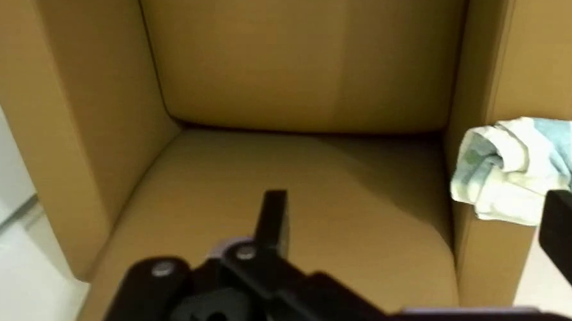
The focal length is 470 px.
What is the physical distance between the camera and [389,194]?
773 millimetres

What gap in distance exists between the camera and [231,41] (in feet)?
2.633

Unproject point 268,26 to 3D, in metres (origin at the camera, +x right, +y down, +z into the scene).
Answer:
(-0.028, -0.219, 0.771)

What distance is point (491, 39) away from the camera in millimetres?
519

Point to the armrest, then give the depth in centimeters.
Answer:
[558, 40], 48.3 centimeters

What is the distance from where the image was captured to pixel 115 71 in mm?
769

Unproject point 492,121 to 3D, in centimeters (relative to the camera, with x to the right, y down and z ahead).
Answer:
(25.0, -4.7, 54.8)

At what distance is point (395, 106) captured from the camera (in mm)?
823

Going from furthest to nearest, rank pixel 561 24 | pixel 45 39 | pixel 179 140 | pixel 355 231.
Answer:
pixel 179 140, pixel 355 231, pixel 45 39, pixel 561 24

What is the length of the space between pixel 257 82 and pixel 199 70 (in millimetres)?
107

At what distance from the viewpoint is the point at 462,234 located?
0.652m

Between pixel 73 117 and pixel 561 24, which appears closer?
pixel 561 24

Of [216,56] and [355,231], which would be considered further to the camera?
[216,56]

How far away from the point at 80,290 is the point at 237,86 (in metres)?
0.499

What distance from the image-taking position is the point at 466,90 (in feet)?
2.150

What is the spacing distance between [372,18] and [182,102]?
393 millimetres

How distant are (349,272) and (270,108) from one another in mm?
355

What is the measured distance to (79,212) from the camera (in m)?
0.770
